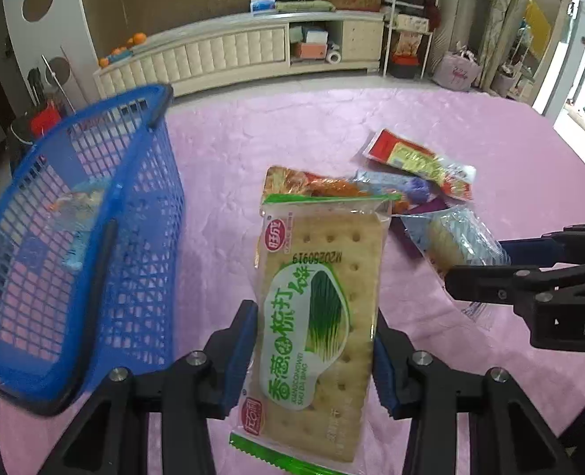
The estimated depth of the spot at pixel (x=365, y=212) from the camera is 10 cm.
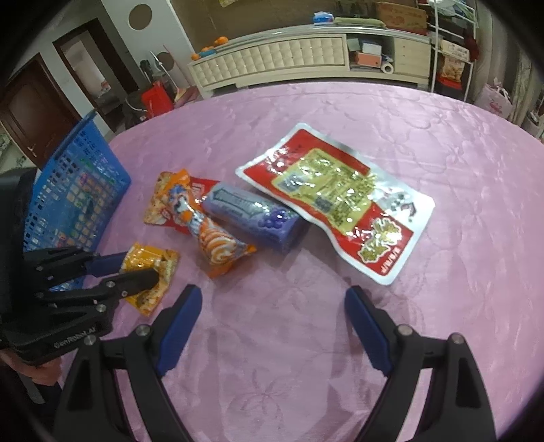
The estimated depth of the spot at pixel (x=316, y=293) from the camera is 12 cm.
